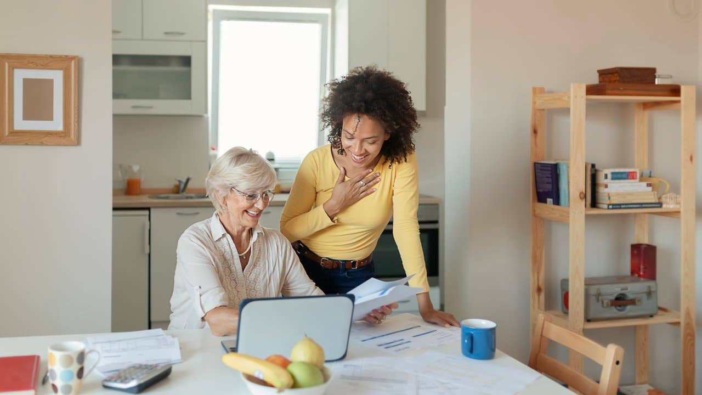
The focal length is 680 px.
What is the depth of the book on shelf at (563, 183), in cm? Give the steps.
Endpoints: (562, 161), (563, 206)
Actual size ≈ 18.9 cm
Size in the image = √((563 − 562)² + (206 − 161)²) = 45 px
Depth = focal length × actual size ÷ size in the image = 680 × 18.9 ÷ 45 = 285.6 cm
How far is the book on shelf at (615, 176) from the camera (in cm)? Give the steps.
Endpoints: (595, 176), (639, 174)
Actual size ≈ 18.7 cm
Size in the image = √((639 − 595)² + (176 − 174)²) = 44 px
Depth = focal length × actual size ÷ size in the image = 680 × 18.7 ÷ 44 = 289.0 cm
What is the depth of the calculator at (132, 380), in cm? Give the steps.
Endpoints: (105, 388), (171, 364)
Actual size ≈ 14.8 cm
Size in the image = √((171 − 105)² + (388 − 364)²) = 70 px
Depth = focal length × actual size ÷ size in the image = 680 × 14.8 ÷ 70 = 143.8 cm
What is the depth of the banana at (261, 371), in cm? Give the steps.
Endpoints: (223, 355), (293, 385)
Actual size ≈ 13.8 cm
Size in the image = √((293 − 223)² + (385 − 355)²) = 76 px
Depth = focal length × actual size ÷ size in the image = 680 × 13.8 ÷ 76 = 123.5 cm
